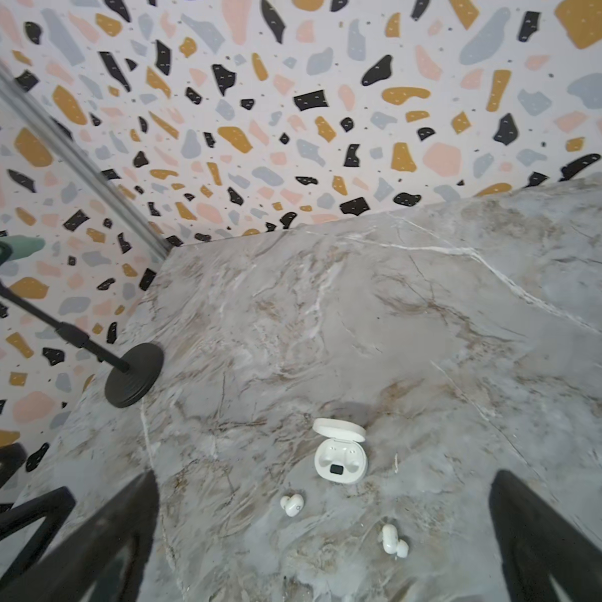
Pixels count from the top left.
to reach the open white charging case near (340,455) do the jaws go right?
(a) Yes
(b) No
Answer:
(a) Yes
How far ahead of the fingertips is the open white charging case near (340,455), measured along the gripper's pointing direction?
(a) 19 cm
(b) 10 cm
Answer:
(a) 19 cm
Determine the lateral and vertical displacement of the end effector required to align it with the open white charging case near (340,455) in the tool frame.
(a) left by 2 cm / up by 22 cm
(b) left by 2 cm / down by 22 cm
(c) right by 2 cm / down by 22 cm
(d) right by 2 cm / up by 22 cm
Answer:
(c) right by 2 cm / down by 22 cm
